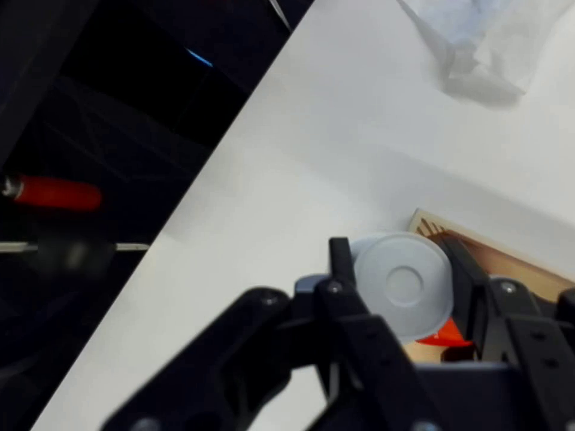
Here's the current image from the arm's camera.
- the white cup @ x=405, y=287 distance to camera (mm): 154
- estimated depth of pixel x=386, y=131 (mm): 308
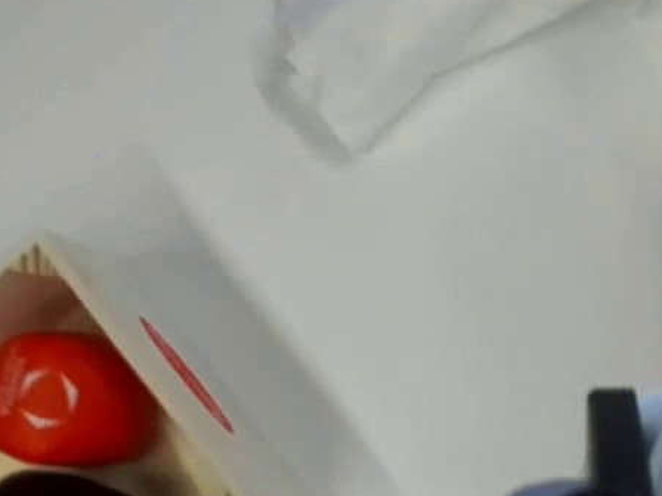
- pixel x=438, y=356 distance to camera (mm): 420
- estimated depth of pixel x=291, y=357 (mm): 436
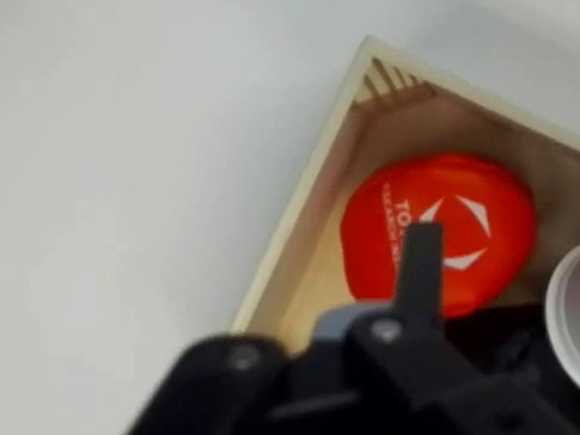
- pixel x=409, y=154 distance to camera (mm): 284
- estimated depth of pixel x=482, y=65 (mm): 288
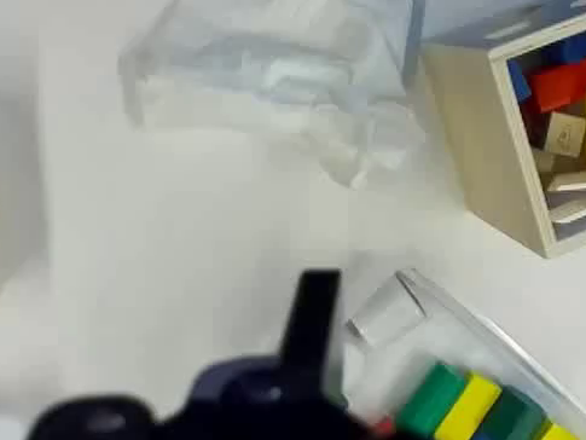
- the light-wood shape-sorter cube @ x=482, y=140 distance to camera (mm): 582
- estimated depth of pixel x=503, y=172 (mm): 569
